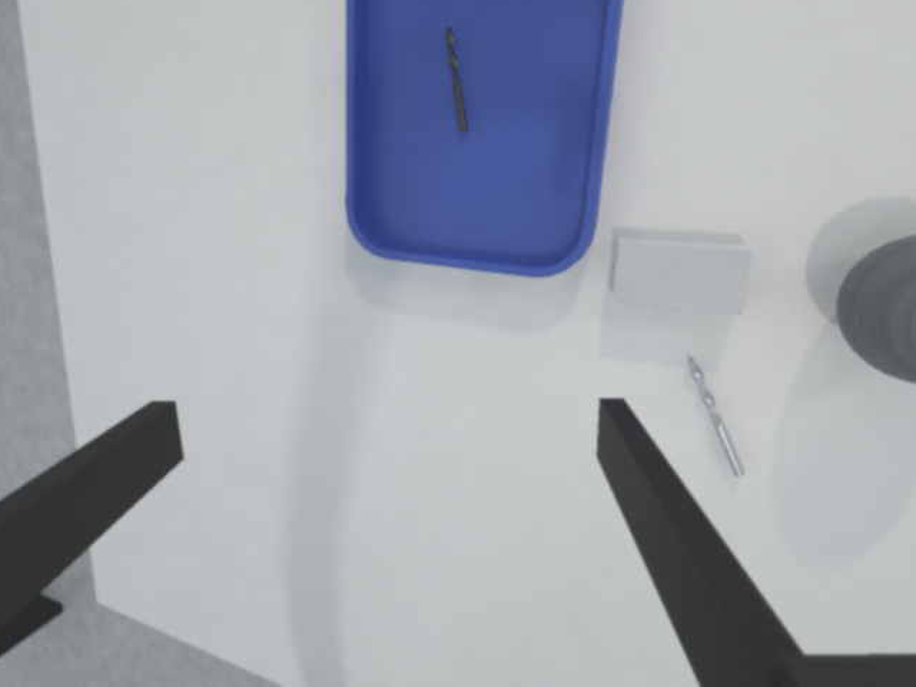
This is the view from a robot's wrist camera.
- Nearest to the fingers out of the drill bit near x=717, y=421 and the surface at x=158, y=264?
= drill bit near x=717, y=421
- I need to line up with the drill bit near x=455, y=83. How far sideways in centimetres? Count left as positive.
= -1.0
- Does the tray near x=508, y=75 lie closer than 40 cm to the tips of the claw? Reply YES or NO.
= YES.
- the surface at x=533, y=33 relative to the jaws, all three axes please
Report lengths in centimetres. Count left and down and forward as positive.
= -5.1, -13.6, 17.7
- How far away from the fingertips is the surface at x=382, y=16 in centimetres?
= 25.9
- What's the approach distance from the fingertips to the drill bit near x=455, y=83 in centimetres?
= 18.8
